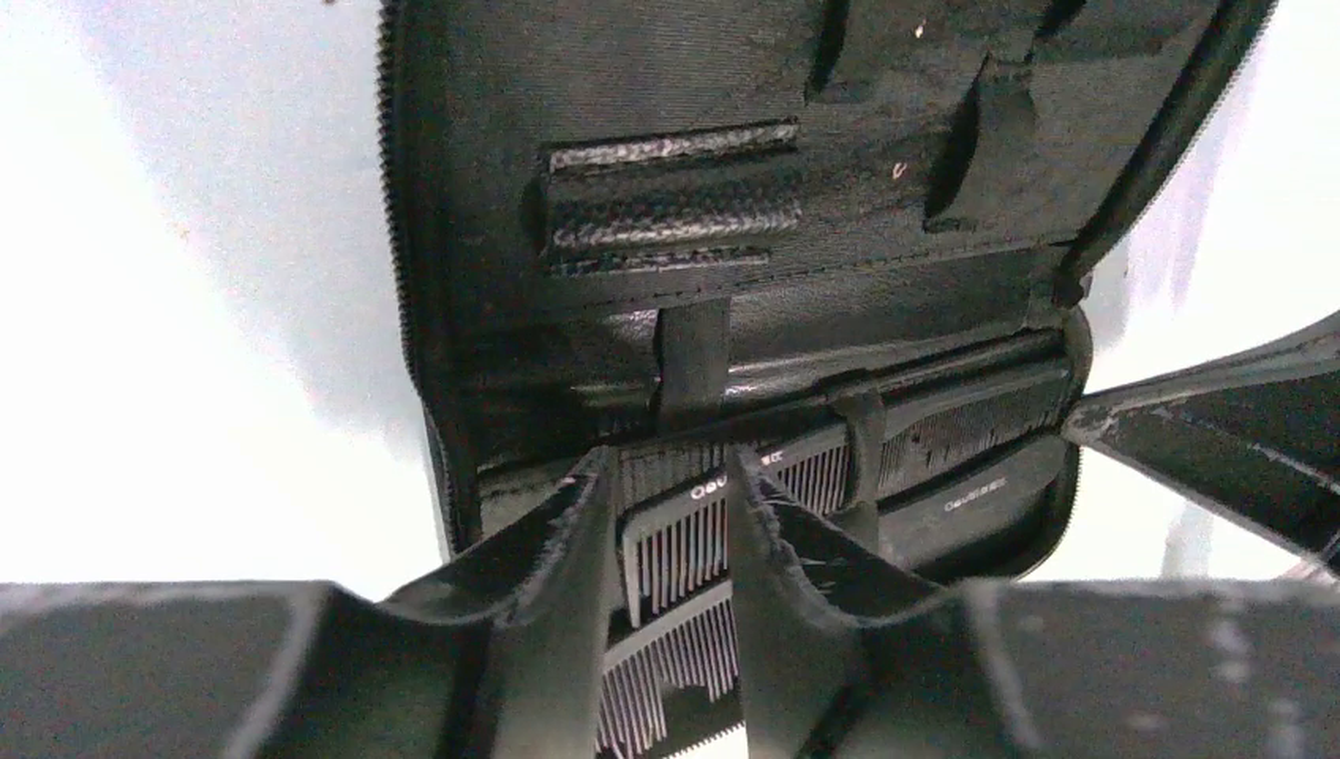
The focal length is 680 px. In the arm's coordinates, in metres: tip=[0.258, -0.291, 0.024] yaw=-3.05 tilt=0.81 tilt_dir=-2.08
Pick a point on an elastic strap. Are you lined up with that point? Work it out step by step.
Elastic strap: pixel (861, 451)
Where the gripper would land, going straight down: (652, 458)
Offset right in the picture ≈ 0.063 m
Offset up in the picture ≈ -0.010 m
Picture right, in the arm's axes = (cos(yaw), sin(yaw)) = (cos(-3.05), sin(-3.05)) = (-0.996, -0.091)
Picture up, in the arm's axes = (-sin(yaw), cos(yaw)) = (0.091, -0.996)
Move = offset right × picture right + offset up × picture up = 0.063 × (-0.996, -0.091) + (-0.010) × (0.091, -0.996) = (-0.064, 0.004) m
New position = tip + move = (0.258, -0.291) + (-0.064, 0.004) = (0.194, -0.287) m
Length of the move = √((-0.064)² + 0.004²) = 0.064 m
Lined up (within 0.02 m)? 0.064 ≥ 0.02, so no
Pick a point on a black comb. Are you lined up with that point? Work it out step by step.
Black comb: pixel (948, 440)
Where the gripper would land, going straight down: (652, 458)
Offset right in the picture ≈ 0.104 m
Offset up in the picture ≈ -0.014 m (measured parallel to the ground, though from here the point appears above the landing spot)
Picture right, in the arm's axes = (cos(yaw), sin(yaw)) = (cos(-3.05), sin(-3.05)) = (-0.996, -0.091)
Picture up, in the arm's axes = (-sin(yaw), cos(yaw)) = (0.091, -0.996)
Move = offset right × picture right + offset up × picture up = 0.104 × (-0.996, -0.091) + (-0.014) × (0.091, -0.996) = (-0.105, 0.004) m
New position = tip + move = (0.258, -0.291) + (-0.105, 0.004) = (0.153, -0.287) m
Length of the move = √((-0.105)² + 0.004²) = 0.105 m
Lined up (within 0.02 m)? 0.105 ≥ 0.02, so no
